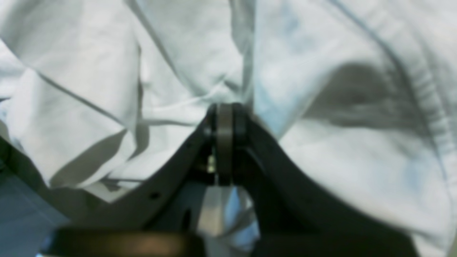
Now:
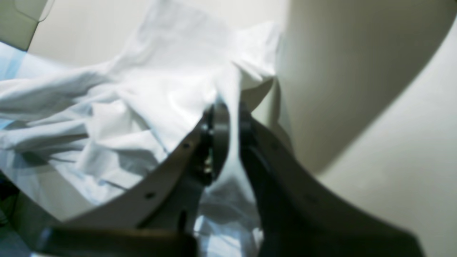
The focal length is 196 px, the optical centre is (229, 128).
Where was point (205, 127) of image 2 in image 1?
on the gripper
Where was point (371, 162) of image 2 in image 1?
out of view
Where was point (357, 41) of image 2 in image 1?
out of view
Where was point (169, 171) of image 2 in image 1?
on the gripper
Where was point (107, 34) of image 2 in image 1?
out of view
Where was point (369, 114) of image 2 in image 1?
out of view
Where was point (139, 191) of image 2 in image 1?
on the gripper
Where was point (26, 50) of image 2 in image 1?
out of view
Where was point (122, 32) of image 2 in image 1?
out of view
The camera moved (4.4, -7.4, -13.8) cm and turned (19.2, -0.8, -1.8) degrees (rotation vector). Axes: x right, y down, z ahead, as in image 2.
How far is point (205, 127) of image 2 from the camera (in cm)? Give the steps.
Same point in image 1: it moves with the camera, so can't triangulate
Depth by eye ≈ 9.6 cm
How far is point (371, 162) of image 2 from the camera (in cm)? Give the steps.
Same point in image 1: out of view, so can't triangulate
Depth by eye ≈ 18.6 cm
